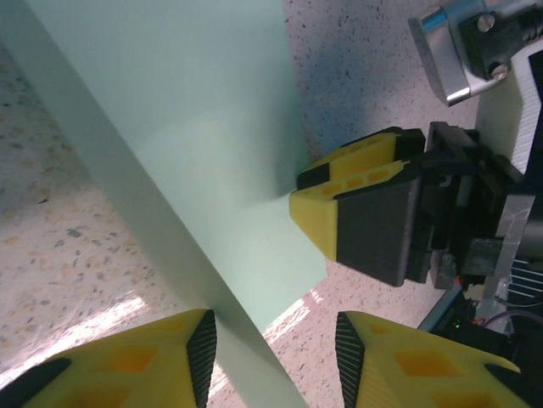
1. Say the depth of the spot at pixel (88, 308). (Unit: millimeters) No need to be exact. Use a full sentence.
The camera depth at the spot at pixel (88, 308) is 136 millimetres.
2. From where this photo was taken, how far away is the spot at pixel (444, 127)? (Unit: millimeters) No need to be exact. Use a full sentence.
The range from the camera to the spot at pixel (444, 127) is 179 millimetres.
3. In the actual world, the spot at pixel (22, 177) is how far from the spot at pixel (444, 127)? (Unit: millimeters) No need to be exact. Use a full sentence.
From the spot at pixel (22, 177) to the spot at pixel (444, 127) it is 195 millimetres.
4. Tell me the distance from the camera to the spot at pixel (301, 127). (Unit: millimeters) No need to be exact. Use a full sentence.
The range from the camera to the spot at pixel (301, 127) is 203 millimetres.
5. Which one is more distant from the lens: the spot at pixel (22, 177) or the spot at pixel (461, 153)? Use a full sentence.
Between the spot at pixel (22, 177) and the spot at pixel (461, 153), the object deeper in the scene is the spot at pixel (461, 153).
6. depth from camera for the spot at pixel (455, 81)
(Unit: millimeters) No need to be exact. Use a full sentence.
The estimated depth of the spot at pixel (455, 81) from the camera is 137 millimetres.
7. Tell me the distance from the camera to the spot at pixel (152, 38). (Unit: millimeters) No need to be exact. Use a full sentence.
The distance from the camera to the spot at pixel (152, 38) is 136 millimetres.
